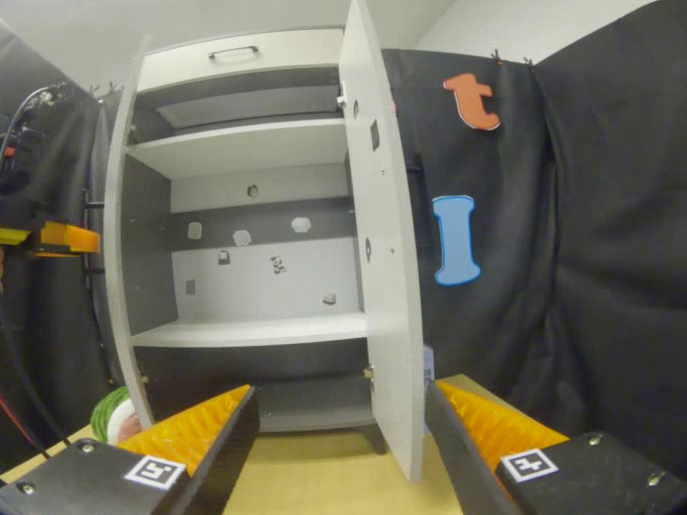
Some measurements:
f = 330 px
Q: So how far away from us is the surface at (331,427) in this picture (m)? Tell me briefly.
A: Somewhere near 0.541 meters.
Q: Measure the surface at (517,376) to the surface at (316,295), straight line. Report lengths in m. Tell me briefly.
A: roughly 0.867 meters
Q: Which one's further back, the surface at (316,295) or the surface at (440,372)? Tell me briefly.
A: The surface at (440,372).
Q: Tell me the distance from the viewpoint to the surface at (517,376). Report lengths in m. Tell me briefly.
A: I'd estimate 1.028 meters.
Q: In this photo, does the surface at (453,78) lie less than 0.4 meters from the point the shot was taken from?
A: no
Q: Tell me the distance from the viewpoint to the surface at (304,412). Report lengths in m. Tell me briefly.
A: Approximately 0.591 meters.
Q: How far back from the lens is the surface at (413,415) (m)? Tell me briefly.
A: The depth is 0.308 meters.
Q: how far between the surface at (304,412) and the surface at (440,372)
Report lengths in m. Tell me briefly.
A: Looks like 0.585 meters.
